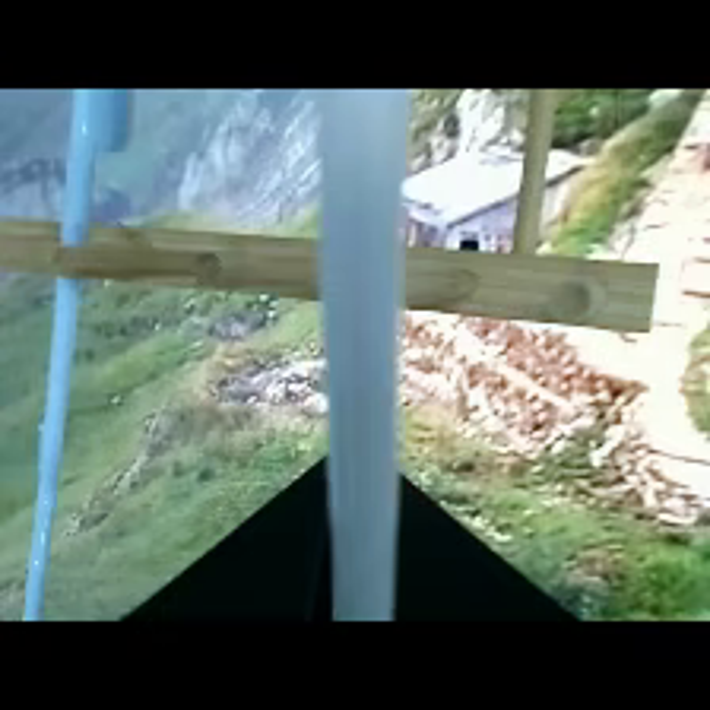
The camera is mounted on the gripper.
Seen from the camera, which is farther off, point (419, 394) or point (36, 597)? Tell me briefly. Point (36, 597).
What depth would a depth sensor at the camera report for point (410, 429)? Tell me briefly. About 25.3cm from the camera.
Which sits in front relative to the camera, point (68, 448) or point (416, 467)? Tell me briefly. Point (416, 467), it seems.
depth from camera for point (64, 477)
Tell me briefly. Depth: 31.2cm.
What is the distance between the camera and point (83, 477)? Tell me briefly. Maybe 30.8cm.
